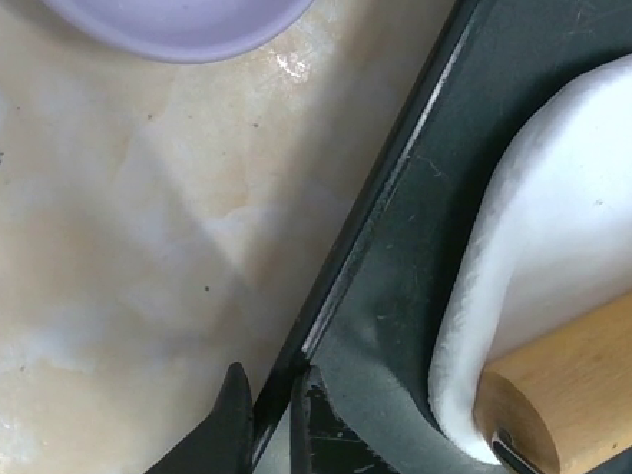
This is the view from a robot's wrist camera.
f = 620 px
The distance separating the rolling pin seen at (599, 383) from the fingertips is 9 cm.
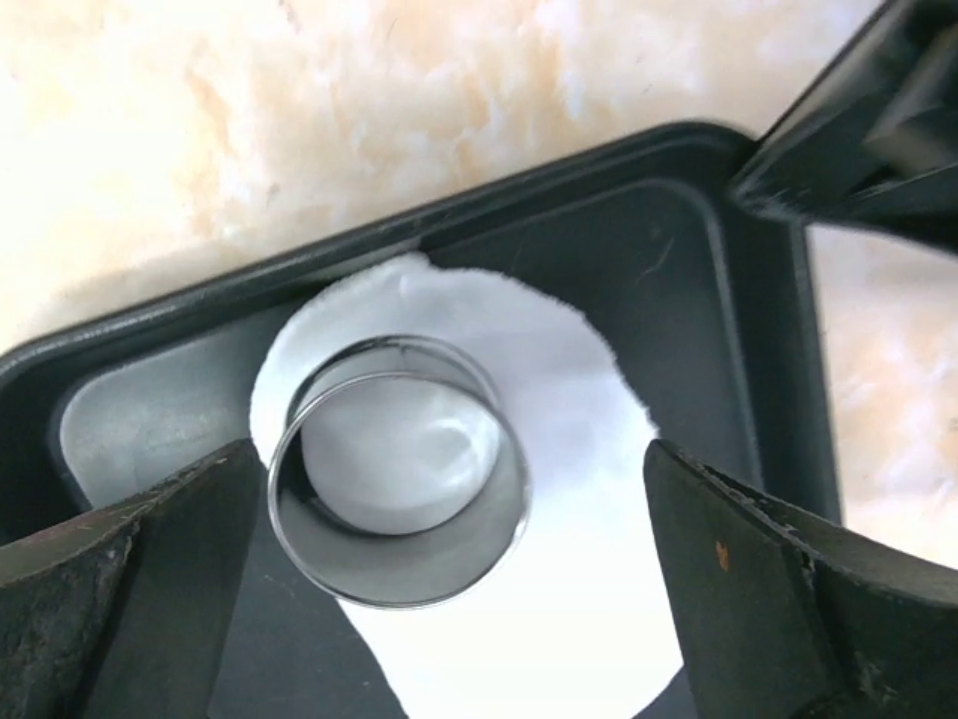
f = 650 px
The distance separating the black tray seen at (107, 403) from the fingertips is 11 cm.
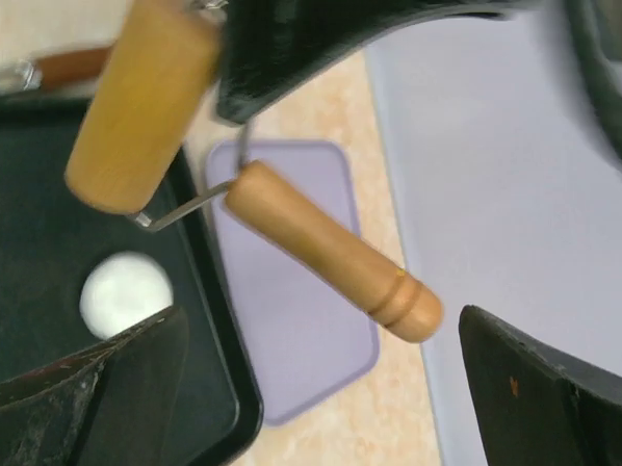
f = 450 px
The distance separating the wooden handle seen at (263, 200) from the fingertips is 7 cm.
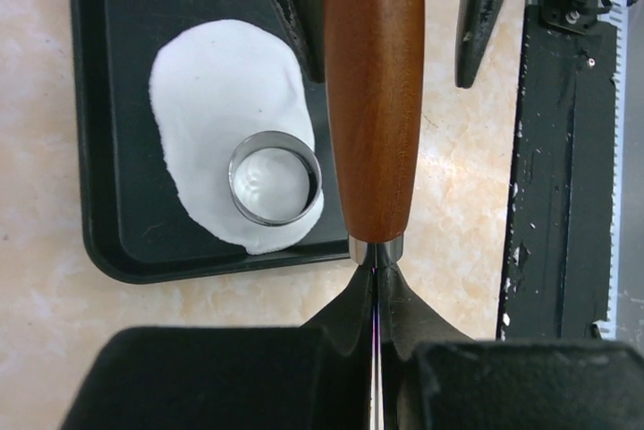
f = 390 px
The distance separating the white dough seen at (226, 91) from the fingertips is 24 cm.
